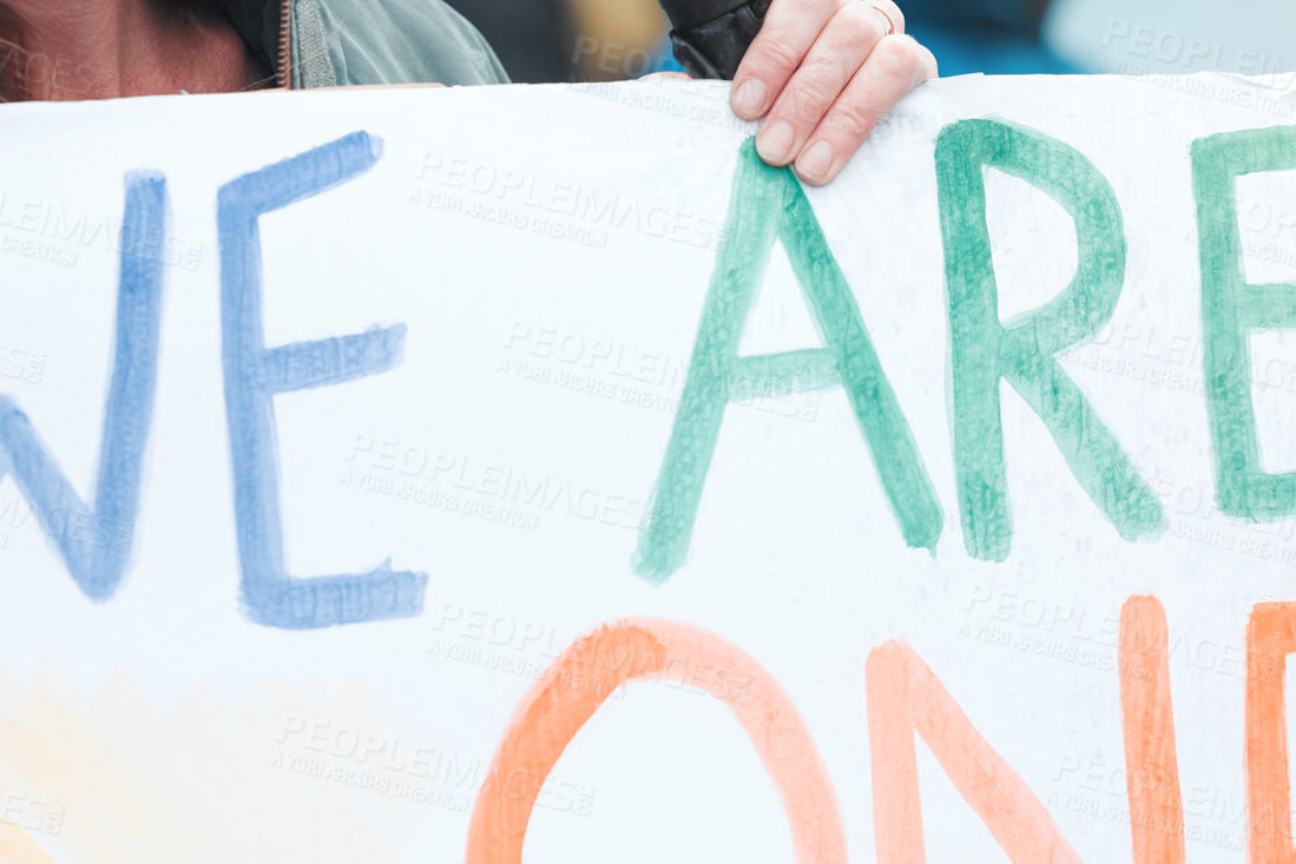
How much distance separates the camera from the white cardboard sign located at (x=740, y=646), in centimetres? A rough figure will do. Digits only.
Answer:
86
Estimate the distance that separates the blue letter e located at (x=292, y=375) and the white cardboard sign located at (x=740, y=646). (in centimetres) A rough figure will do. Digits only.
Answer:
19
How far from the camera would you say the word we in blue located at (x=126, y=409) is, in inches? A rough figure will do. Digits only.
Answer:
33
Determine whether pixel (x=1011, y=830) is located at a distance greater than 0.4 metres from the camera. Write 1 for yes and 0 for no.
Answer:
1
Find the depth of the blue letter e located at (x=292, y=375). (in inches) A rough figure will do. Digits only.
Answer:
34
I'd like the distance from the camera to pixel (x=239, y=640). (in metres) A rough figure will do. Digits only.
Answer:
0.84
